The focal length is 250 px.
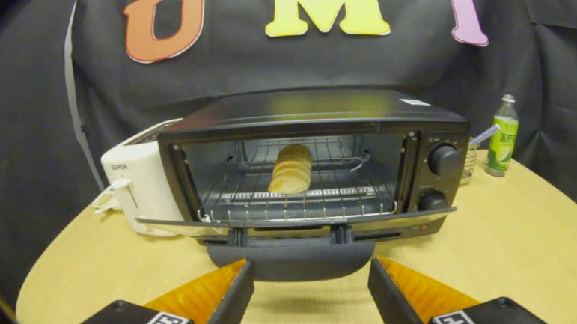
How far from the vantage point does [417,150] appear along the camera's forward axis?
0.19m

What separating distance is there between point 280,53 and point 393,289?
1.961 feet

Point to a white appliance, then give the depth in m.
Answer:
(137, 185), 0.255 m

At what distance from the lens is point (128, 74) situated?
55.6 centimetres

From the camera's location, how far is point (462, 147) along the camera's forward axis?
182 millimetres

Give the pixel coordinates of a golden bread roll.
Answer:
(291, 170)

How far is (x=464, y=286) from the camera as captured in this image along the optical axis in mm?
166

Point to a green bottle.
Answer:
[503, 138]

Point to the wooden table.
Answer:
(523, 248)

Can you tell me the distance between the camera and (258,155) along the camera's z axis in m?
0.41

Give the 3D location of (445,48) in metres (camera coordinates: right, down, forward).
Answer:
(0.424, -0.378, 0.510)

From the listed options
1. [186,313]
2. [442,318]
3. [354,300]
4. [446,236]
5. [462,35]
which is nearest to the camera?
[442,318]

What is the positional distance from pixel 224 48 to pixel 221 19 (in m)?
0.10

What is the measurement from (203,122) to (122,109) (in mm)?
576

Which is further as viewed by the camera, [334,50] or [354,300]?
[334,50]

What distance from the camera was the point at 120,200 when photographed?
0.27 metres

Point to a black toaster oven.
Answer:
(321, 158)

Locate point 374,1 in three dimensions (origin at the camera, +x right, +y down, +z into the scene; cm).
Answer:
(21.5, -50.5, 49.6)

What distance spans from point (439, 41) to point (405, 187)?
59.4 centimetres

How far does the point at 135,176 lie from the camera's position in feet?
0.82

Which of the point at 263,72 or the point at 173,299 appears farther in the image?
the point at 263,72

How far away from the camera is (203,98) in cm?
58.4
